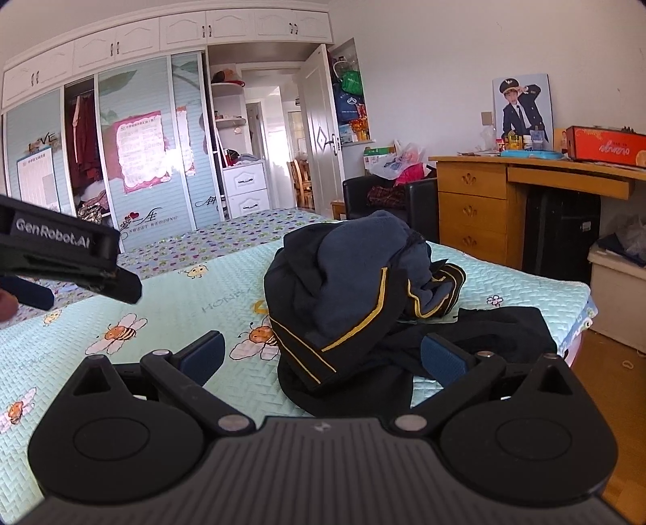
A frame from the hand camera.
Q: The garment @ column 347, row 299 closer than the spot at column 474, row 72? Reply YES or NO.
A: YES
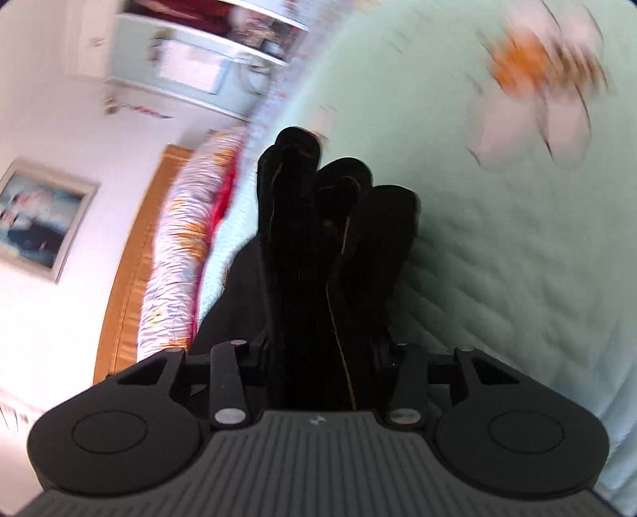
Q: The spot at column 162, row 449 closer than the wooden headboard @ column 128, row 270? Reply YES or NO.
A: YES
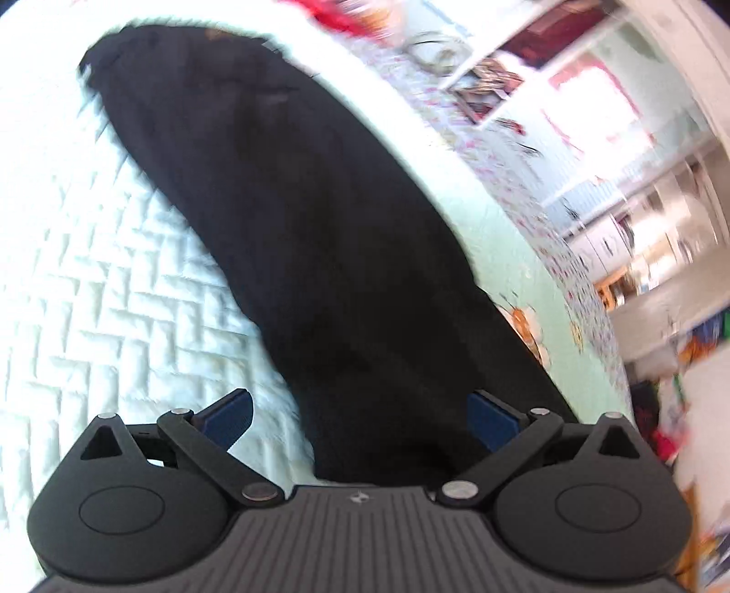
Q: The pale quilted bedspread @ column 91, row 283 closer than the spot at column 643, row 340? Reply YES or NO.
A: YES
